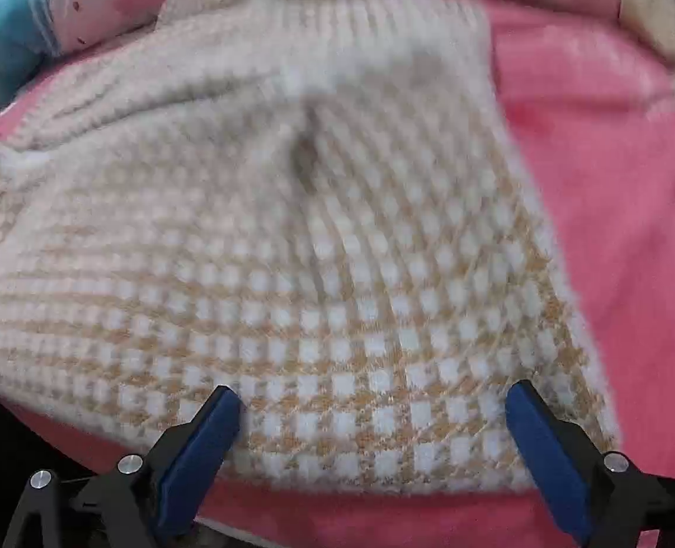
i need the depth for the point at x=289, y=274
5.1 in
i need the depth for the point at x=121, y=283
4.8 in
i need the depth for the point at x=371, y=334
4.5 in
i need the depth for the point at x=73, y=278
5.0 in
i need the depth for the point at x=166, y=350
4.4 in
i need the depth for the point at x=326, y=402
4.1 in
